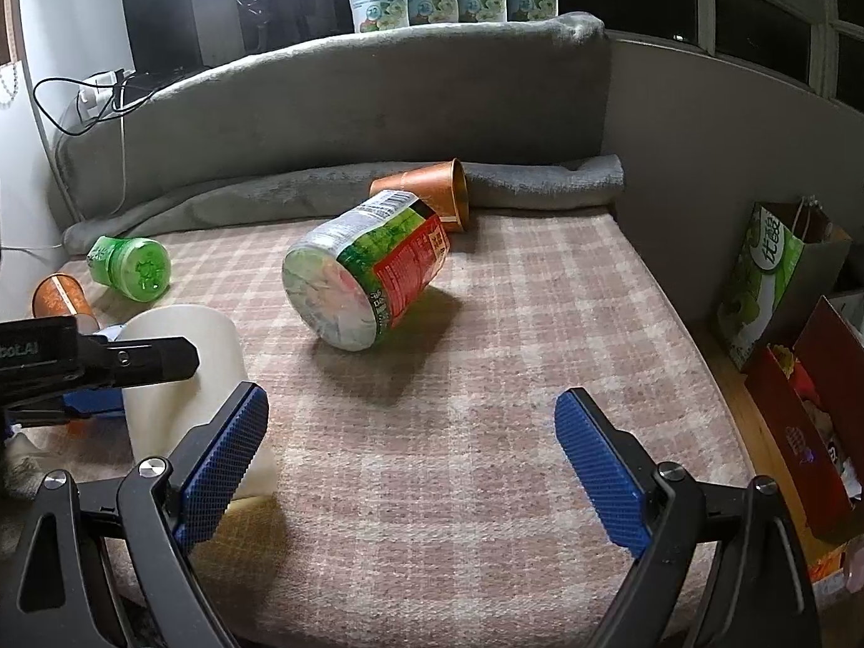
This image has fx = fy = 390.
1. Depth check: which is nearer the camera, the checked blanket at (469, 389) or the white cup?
the white cup
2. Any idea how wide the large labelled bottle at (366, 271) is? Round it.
0.07 metres
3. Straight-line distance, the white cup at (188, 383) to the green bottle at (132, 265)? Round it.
0.25 metres
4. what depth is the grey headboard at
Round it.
0.38 metres
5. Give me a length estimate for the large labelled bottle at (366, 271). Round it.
0.12 metres
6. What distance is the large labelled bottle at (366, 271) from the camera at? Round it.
0.21 metres
